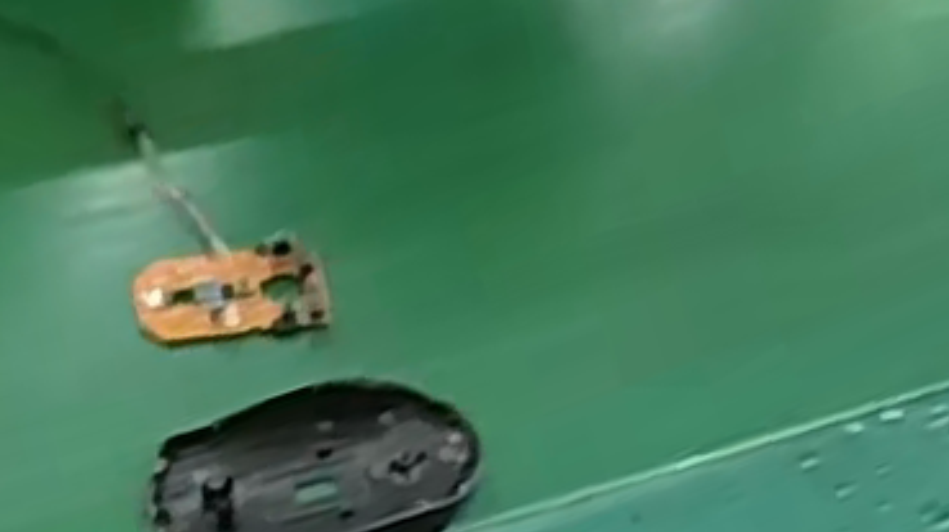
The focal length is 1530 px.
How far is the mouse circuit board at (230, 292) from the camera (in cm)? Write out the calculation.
Edges: (133, 313), (325, 279)
True span ≈ 7.2 cm
Span in the image = √((325 − 133)² + (313 − 279)²) = 195 px
Depth = focal length × true span ÷ span in the image = 1530 × 7.2 ÷ 195 = 56.5 cm
